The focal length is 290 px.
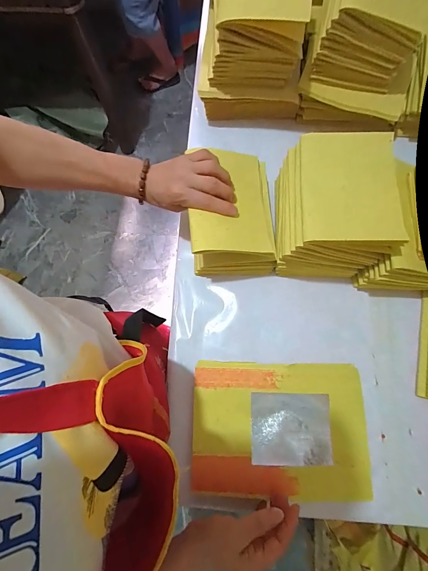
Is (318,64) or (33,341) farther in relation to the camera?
(318,64)

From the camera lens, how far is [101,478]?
177 millimetres

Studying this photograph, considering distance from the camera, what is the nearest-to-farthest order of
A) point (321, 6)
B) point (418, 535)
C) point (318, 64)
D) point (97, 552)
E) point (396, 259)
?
point (97, 552) < point (396, 259) < point (318, 64) < point (321, 6) < point (418, 535)

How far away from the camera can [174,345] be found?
431 mm

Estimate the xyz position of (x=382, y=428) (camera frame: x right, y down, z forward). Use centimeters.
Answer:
(23.1, 19.7, 39.5)

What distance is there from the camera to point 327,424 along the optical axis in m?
0.39

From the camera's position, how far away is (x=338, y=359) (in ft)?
1.36

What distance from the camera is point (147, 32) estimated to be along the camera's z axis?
4.536 ft

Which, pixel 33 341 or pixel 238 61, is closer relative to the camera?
pixel 33 341

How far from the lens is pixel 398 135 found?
0.51 meters

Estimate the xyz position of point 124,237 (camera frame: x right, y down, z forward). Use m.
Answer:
(-0.453, -0.243, 1.458)

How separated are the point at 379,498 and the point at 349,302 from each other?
0.845 feet

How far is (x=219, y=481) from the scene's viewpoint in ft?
1.20

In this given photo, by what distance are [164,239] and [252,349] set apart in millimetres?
1116

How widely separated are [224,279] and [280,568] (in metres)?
1.30

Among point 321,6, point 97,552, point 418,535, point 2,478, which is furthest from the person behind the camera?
point 418,535

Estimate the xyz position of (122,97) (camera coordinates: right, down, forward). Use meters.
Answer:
(-0.533, -1.093, 1.675)

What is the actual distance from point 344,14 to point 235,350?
46.2 cm

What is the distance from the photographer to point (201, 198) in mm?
362

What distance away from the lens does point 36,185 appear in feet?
1.12

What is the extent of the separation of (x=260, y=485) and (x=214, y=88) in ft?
1.90

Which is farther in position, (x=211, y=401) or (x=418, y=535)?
(x=418, y=535)

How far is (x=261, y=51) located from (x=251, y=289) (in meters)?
0.33
